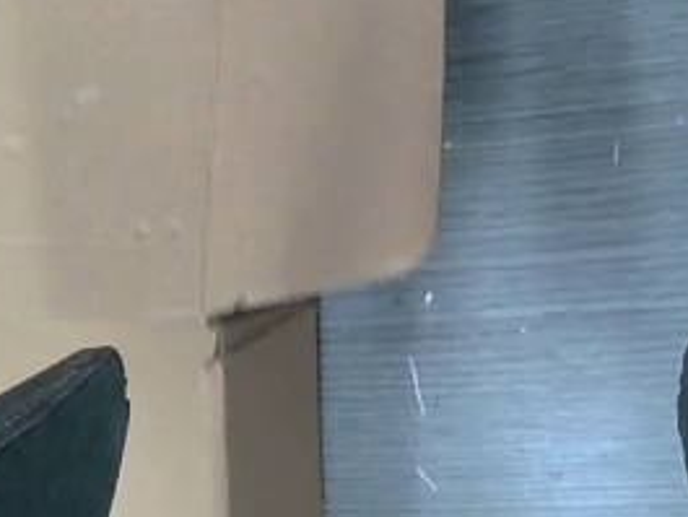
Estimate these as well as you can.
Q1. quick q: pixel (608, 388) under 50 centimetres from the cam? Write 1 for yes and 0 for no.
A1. 1

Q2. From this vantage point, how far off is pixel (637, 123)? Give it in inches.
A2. 9.9 inches

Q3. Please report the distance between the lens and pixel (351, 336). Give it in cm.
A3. 28.4 centimetres

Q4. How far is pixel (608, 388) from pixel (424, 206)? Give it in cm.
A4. 10.0 centimetres

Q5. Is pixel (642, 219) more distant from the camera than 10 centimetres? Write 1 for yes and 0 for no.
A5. 1

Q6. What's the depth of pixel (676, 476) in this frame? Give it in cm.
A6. 26.3 centimetres

